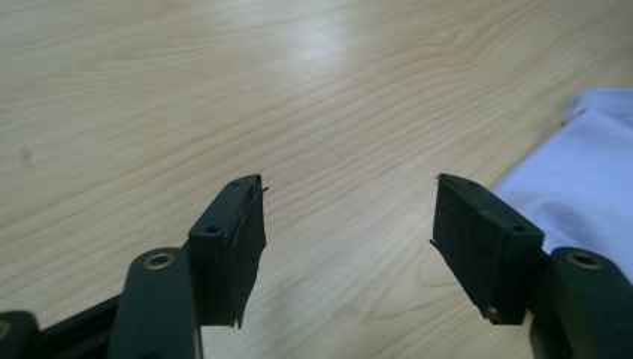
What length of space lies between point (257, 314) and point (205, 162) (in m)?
0.089

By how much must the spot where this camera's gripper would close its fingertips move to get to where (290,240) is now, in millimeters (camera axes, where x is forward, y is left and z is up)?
(45, 22, -22)

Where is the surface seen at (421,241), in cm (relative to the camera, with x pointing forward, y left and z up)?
(16.0, -5.2, -3.0)

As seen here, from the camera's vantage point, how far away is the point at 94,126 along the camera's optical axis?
0.194m

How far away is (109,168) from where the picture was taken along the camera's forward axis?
178mm

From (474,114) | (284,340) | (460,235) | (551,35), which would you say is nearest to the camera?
(460,235)

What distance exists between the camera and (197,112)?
0.202 meters

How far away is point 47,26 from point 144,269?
28.6cm

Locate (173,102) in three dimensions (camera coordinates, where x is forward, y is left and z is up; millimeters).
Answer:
(207, 92, 50)

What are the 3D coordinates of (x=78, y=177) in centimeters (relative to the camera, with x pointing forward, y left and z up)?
(17.4, 12.9, 0.1)

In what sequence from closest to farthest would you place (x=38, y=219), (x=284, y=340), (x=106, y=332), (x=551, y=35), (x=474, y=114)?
(x=106, y=332) → (x=284, y=340) → (x=38, y=219) → (x=474, y=114) → (x=551, y=35)

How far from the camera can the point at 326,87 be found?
0.219m

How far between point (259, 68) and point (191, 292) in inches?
7.75

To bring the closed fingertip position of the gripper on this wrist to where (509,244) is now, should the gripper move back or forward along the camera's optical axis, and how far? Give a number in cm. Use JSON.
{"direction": "back", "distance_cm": 4.4}

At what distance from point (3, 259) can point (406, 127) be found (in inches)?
8.58

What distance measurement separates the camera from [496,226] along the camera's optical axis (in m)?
0.072

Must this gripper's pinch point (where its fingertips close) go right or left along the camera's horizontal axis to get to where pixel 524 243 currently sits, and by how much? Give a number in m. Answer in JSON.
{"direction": "right", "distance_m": 0.035}

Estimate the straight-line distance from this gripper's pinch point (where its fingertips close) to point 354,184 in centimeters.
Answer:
6.4

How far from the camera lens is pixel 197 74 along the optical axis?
0.730 feet

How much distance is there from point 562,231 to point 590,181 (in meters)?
0.041

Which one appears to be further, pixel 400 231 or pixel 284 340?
pixel 400 231

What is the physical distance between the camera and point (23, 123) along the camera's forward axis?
0.193 m

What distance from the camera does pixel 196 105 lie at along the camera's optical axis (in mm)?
206

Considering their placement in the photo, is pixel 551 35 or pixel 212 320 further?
pixel 551 35

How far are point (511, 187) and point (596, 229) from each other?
44mm

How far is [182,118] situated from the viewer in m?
0.199

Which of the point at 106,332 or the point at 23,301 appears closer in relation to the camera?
the point at 106,332
